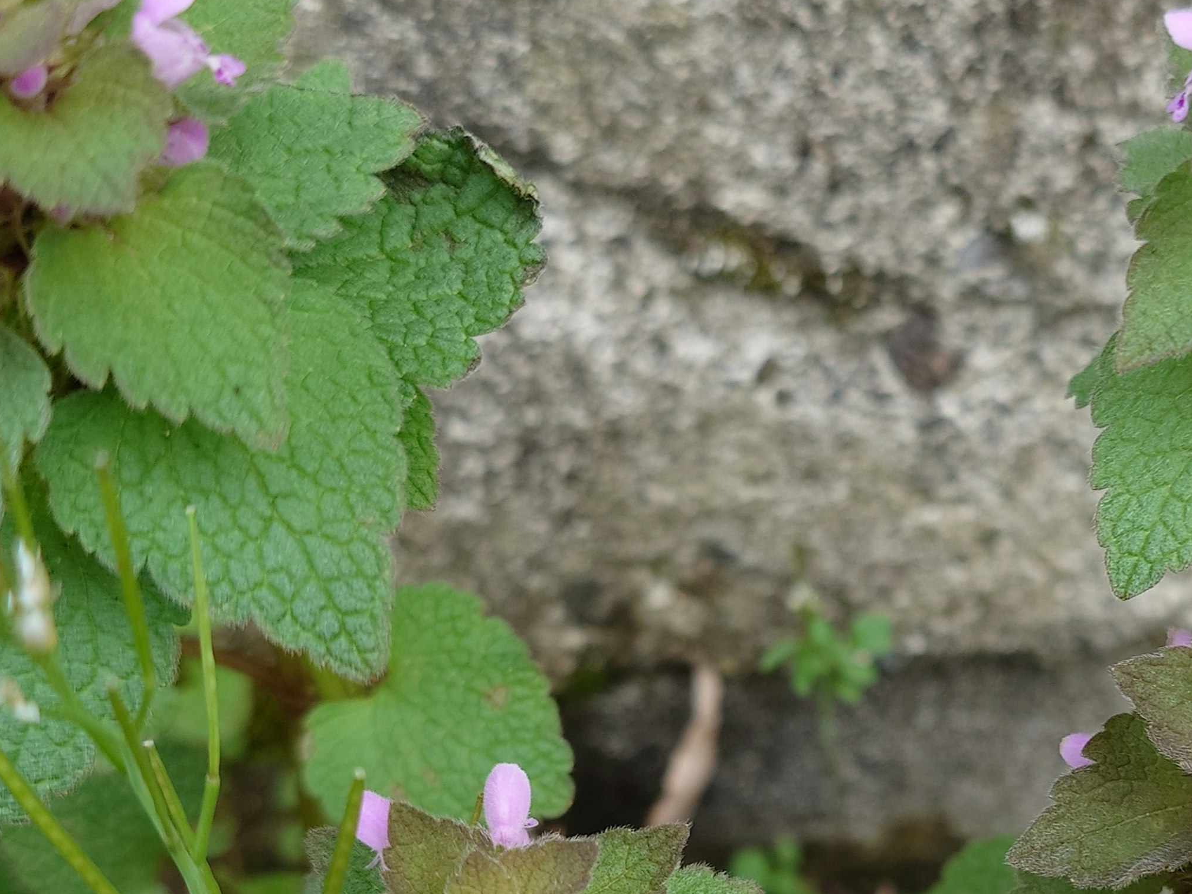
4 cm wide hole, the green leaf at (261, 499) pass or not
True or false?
True.
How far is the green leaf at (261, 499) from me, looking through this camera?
Approximately 15.2 cm.
